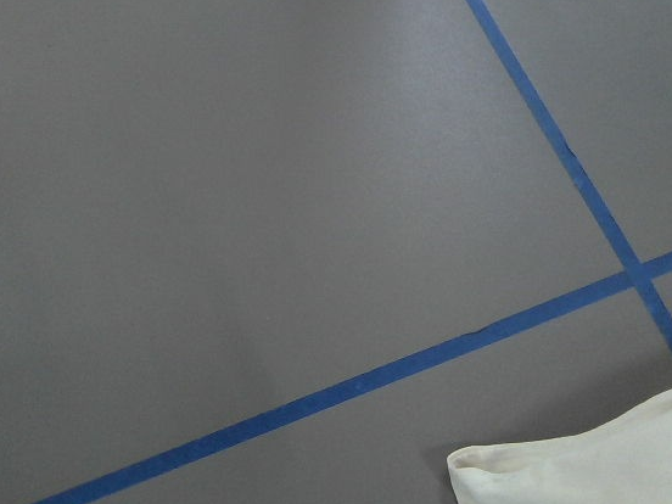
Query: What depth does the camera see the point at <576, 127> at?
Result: About 13.4 inches.
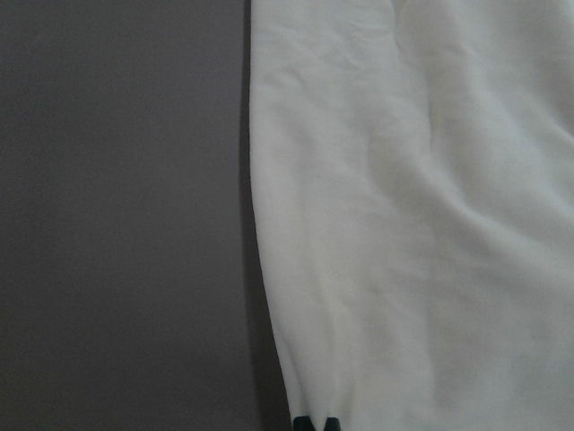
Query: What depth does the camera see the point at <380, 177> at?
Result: About 7.3 inches.
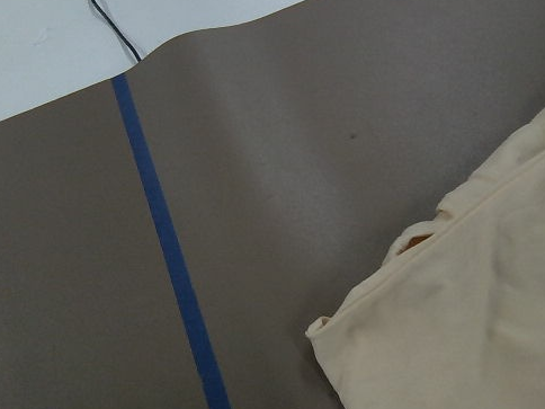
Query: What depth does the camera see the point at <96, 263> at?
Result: About 11.7 inches.
